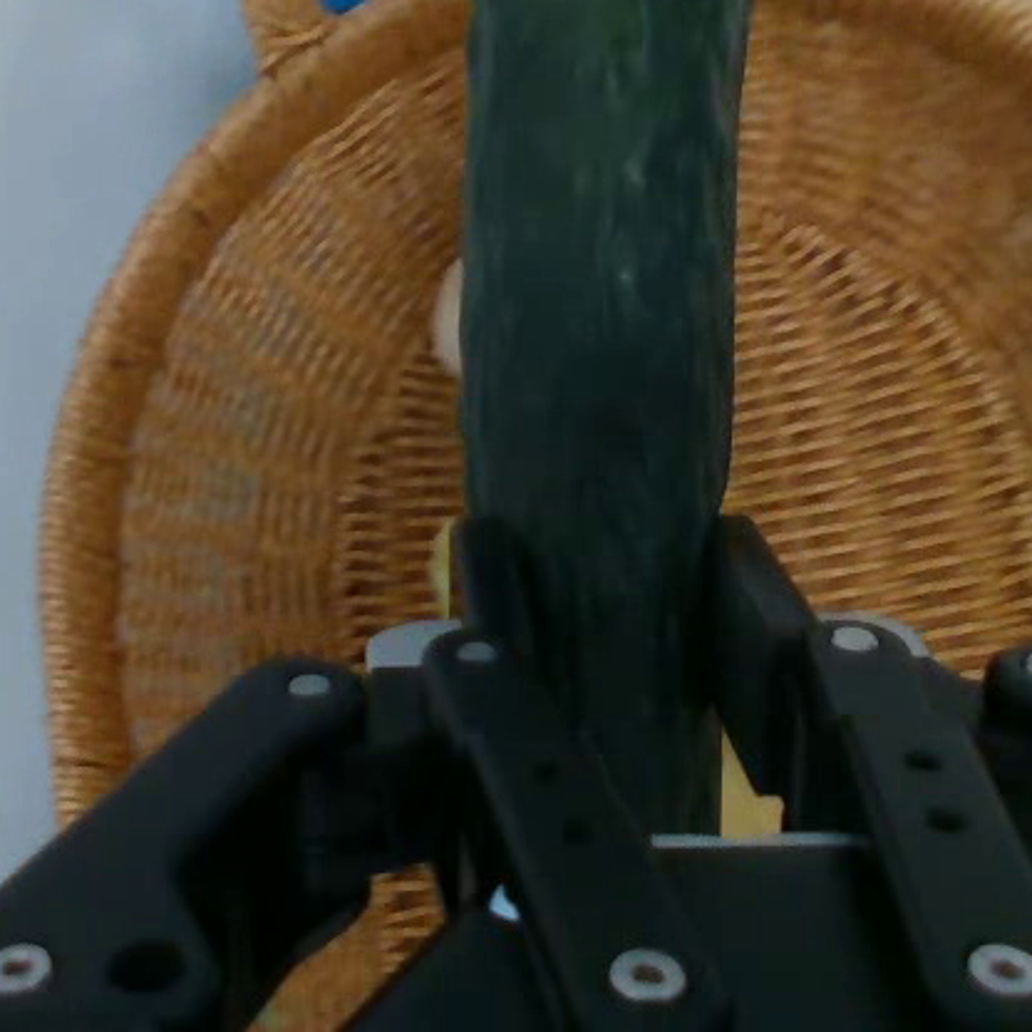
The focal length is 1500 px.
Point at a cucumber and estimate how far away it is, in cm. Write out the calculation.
Location: (609, 28)
Endpoints: (463, 326), (733, 337)
Size in pixels = sqrt((733 - 463)^2 + (337 - 326)^2) = 270 px
Physical size ≈ 3.4 cm
Distance = focal length * physical size / size in pixels = 1500 * 3.4 / 270 = 18.9 cm
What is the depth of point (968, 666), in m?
0.332
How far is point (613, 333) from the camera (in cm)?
17.9
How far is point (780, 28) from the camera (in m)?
0.336
